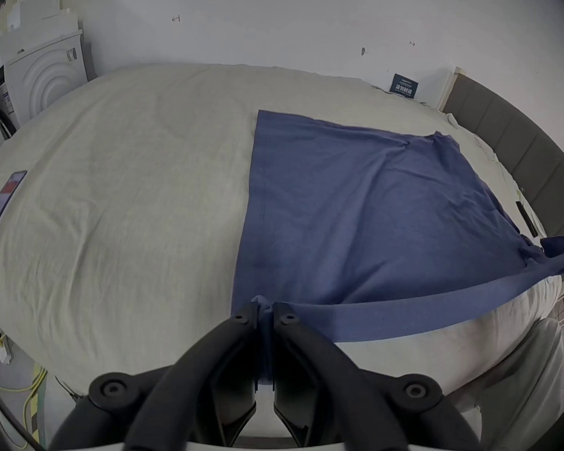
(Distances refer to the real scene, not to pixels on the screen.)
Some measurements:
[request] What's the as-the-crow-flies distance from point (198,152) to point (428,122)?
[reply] Approx. 83.4 centimetres
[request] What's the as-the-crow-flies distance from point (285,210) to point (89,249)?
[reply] Approx. 24.0 centimetres
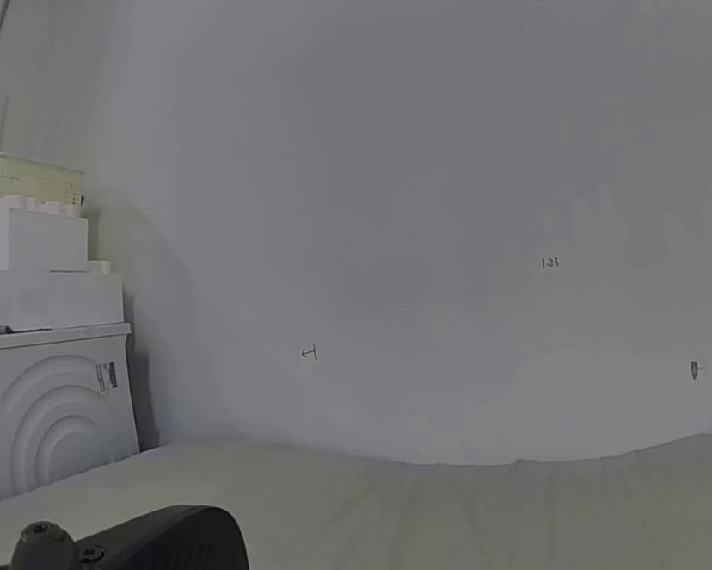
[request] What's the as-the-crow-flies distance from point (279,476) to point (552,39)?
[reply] Approx. 125.4 centimetres
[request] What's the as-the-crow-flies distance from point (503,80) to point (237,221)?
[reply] Approx. 83.3 centimetres
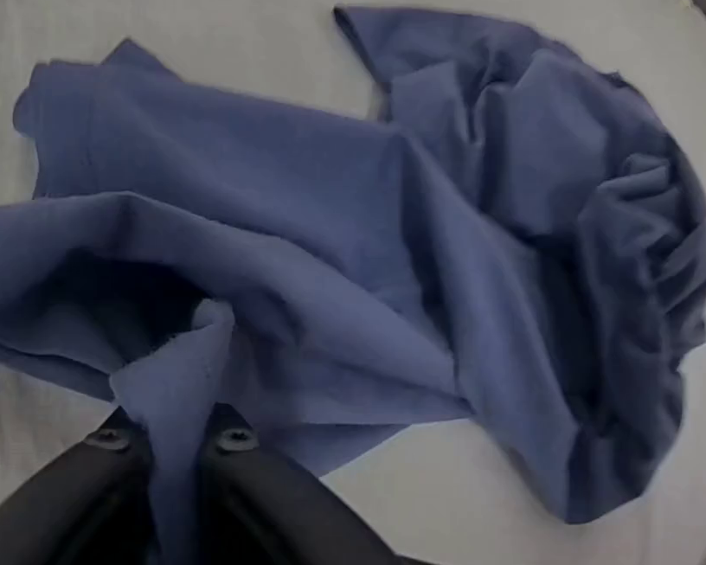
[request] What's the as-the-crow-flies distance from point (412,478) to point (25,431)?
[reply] Approx. 13.8 centimetres
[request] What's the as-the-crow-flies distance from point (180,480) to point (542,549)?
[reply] Approx. 18.5 centimetres
